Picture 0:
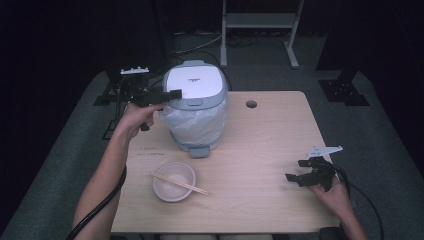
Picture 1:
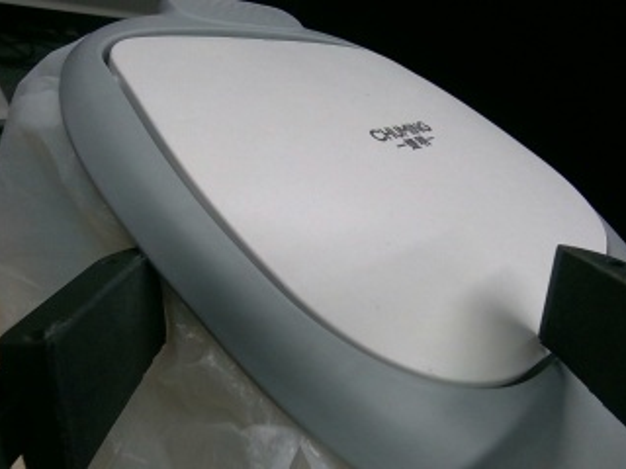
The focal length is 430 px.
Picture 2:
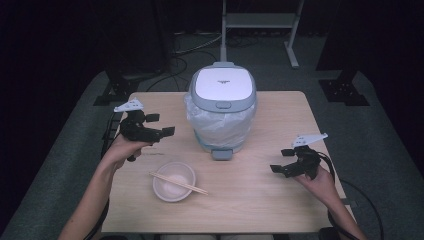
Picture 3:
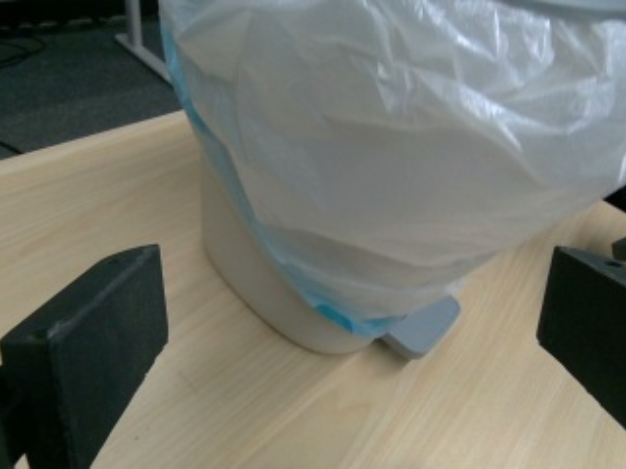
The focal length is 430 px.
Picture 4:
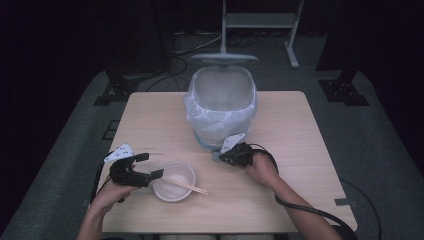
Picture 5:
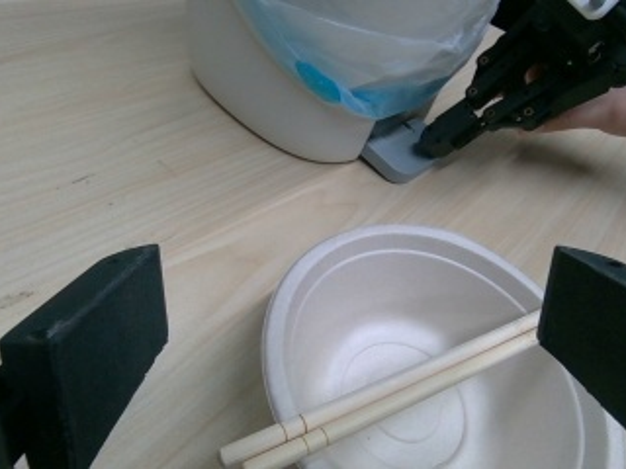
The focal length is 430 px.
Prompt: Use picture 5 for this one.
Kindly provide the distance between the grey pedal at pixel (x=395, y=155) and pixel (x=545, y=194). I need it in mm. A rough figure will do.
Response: 127

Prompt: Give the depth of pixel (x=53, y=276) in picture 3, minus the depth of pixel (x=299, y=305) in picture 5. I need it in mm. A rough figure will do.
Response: 138

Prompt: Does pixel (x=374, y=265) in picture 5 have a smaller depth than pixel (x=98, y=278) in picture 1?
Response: No

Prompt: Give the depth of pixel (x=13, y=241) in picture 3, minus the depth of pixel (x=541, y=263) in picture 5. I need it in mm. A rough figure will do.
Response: 47

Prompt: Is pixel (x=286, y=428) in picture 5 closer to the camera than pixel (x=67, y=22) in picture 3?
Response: Yes

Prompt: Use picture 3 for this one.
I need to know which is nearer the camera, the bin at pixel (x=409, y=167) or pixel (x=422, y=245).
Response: bin at pixel (x=409, y=167)

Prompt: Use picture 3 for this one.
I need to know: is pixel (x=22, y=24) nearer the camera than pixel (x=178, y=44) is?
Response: No

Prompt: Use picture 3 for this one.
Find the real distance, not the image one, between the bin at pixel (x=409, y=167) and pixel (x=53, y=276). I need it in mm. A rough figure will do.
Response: 276

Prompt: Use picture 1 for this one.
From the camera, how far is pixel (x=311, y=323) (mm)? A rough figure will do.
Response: 81

